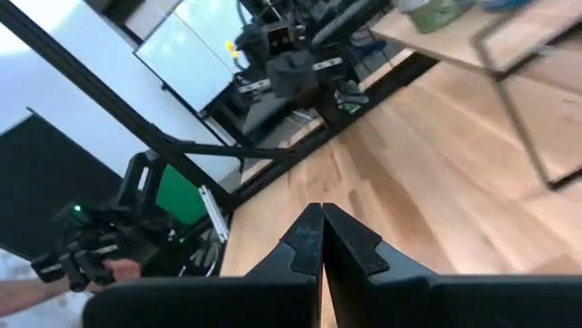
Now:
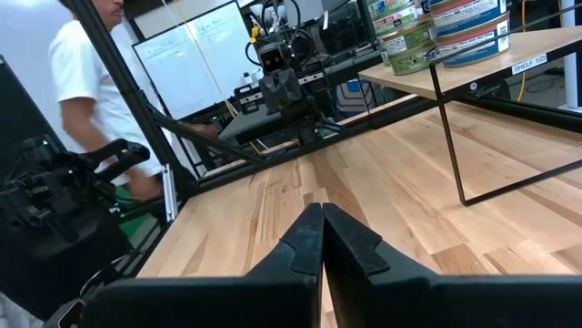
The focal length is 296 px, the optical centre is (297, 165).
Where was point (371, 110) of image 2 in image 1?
[393, 60]
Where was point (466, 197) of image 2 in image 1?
[550, 176]
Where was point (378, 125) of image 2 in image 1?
[408, 79]
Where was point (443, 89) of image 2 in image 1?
[496, 64]
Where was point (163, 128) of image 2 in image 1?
[186, 154]
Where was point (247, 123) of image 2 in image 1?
[266, 109]
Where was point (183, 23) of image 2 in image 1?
[170, 12]
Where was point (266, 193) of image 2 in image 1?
[309, 195]
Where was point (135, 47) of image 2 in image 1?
[136, 54]
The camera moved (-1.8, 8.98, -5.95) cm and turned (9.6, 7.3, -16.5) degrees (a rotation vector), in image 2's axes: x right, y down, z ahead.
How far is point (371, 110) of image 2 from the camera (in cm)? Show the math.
In image 1: (393, 60)
Lens distortion: small
Without the rotation = (393, 60) rotated by (-9.6, -7.3, 16.5) degrees = (367, 139)
Parallax in y = 139 − 110 = 29 px
Pixels from centre = 139 − 165 = -26 px
Depth = (focal length × move down − pixels from centre × move ahead) / parallax = (296 × 8.98 − (-26) × (-5.95)) / 29 = (2658.08 − 154.7) / 29 = 2503.38 / 29 = 86.3 cm
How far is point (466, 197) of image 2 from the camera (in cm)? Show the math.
In image 1: (550, 176)
Lens distortion: small
Without the rotation = (550, 176) rotated by (-9.6, -7.3, 16.5) degrees = (480, 286)
Parallax in y = 286 − 197 = 89 px
Pixels from centre = 286 − 165 = 121 px
Depth = (focal length × move down − pixels from centre × move ahead) / parallax = (296 × 8.98 − 121 × (-5.95)) / 89 = (2658.08 − (-719.95)) / 89 = 3378.03 / 89 = 38.0 cm
